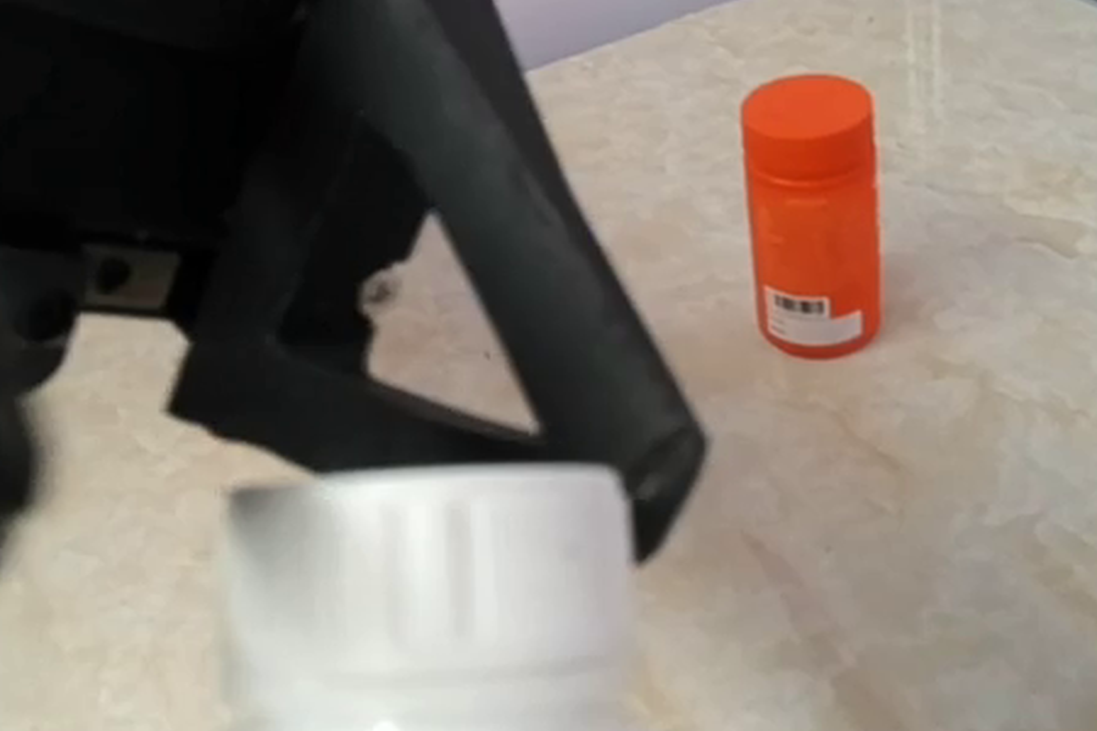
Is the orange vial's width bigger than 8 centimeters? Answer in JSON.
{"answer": false}
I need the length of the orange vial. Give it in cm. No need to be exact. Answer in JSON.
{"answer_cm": 11}
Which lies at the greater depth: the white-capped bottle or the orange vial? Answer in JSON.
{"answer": "orange vial"}
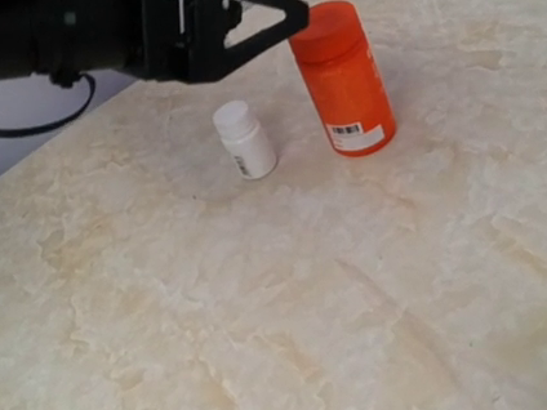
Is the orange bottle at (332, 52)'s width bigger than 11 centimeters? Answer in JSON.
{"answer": false}
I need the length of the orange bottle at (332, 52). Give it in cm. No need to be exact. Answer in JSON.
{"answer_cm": 12}
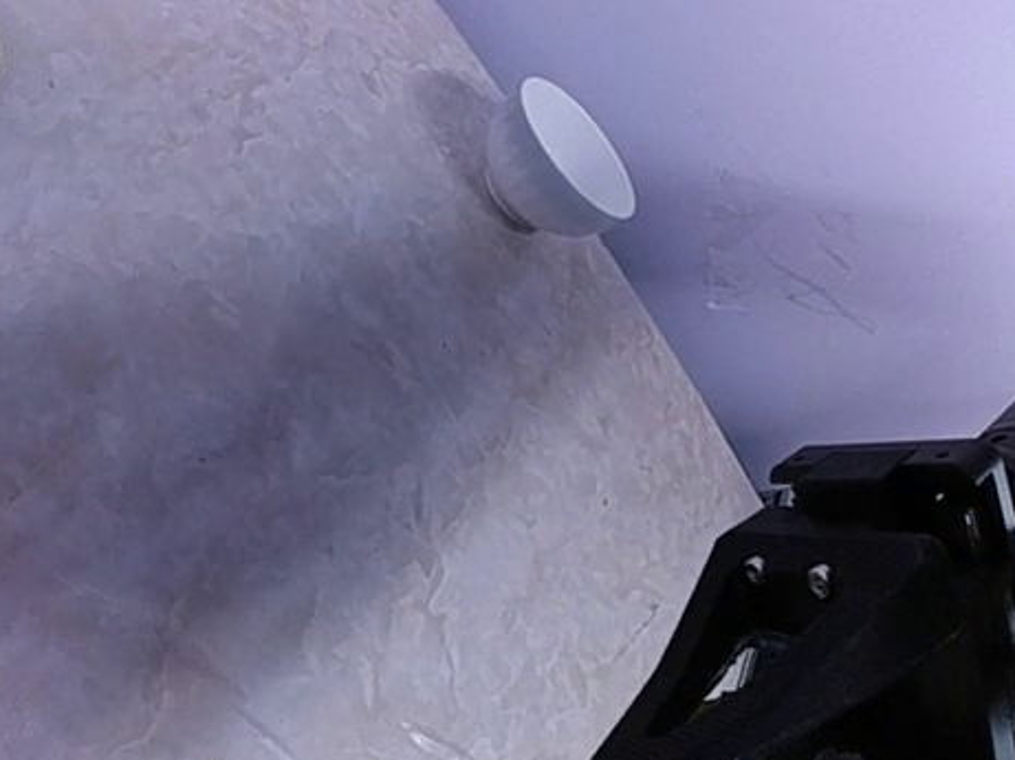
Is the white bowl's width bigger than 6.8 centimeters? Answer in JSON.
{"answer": true}
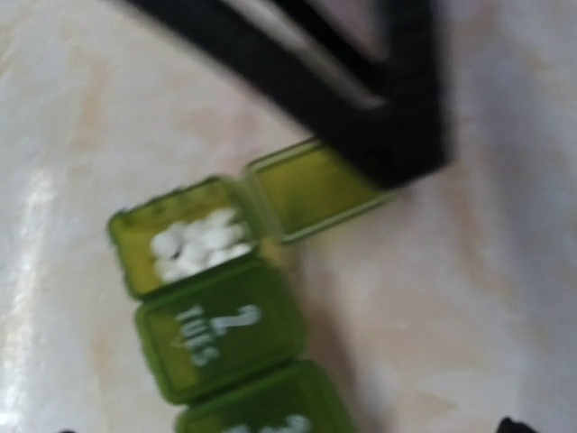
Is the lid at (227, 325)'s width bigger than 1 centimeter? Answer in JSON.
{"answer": true}
